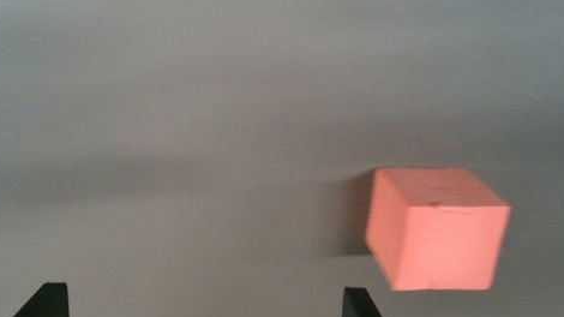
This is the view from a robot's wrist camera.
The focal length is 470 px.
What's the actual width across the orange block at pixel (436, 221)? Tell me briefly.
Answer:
3.4 in, roughly.
